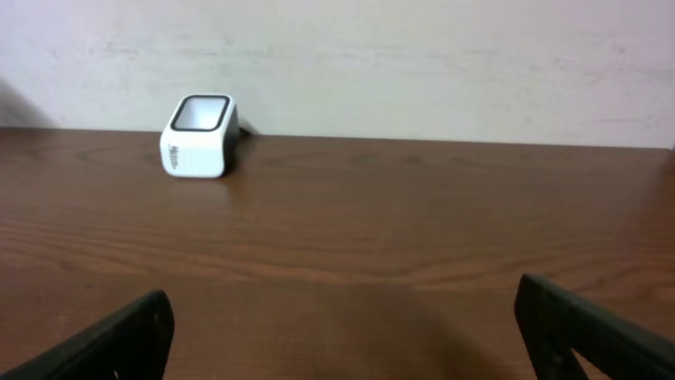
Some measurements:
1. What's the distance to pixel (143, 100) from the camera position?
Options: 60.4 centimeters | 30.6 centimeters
60.4 centimeters
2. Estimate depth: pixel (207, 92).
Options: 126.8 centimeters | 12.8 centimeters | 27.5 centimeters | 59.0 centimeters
59.0 centimeters
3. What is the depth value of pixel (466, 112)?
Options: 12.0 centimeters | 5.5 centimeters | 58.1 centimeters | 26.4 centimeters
58.1 centimeters
